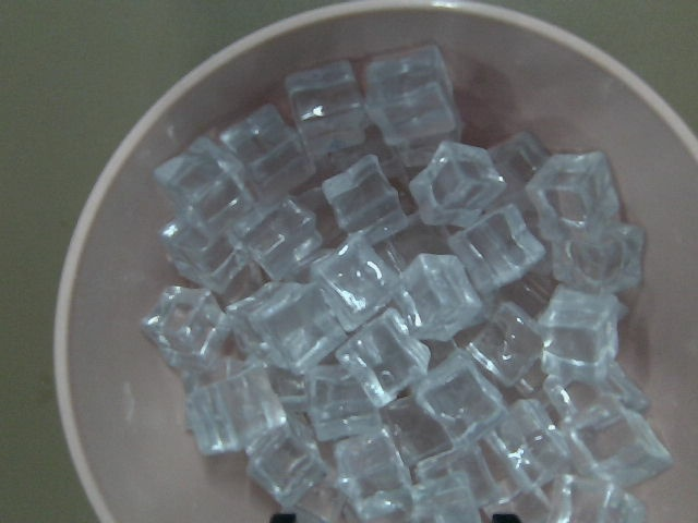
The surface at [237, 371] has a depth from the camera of 0.179 metres.
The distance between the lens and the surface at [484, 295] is 0.182 metres.
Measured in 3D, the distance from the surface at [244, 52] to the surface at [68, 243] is 0.156 metres.
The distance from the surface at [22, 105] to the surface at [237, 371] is 0.173 metres.
